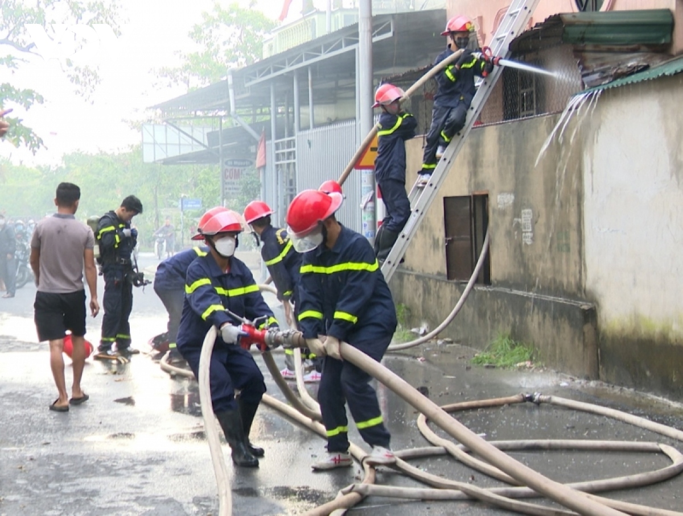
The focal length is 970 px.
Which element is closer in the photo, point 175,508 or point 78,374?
point 175,508

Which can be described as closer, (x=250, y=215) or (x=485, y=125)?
(x=250, y=215)

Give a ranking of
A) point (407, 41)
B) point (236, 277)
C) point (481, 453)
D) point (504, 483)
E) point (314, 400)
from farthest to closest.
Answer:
point (407, 41), point (314, 400), point (236, 277), point (504, 483), point (481, 453)

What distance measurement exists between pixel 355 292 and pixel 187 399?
3.18 metres

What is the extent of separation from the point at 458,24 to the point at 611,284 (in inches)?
120

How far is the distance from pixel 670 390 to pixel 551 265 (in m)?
2.22

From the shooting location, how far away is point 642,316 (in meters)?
7.67

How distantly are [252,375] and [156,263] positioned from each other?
104 ft

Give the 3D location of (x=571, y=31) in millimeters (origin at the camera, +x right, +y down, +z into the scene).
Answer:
(2021, -1991, 8484)

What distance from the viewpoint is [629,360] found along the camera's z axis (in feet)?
25.6

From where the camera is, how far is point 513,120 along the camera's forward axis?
996cm

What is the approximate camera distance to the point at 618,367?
7.95 m

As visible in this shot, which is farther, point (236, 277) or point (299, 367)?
point (299, 367)

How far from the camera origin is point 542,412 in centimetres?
728

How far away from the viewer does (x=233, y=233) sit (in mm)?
6141

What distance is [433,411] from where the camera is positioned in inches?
181

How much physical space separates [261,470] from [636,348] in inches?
136

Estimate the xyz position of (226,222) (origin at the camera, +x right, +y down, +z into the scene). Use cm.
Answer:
(-73, -22, 611)

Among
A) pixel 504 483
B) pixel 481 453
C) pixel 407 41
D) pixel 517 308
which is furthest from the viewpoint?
pixel 407 41

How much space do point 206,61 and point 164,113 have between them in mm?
17990

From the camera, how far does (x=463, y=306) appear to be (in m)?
10.9

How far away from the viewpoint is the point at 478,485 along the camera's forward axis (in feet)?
17.6

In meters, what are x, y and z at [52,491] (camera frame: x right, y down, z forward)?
(-1.63, 1.32, 5.45)
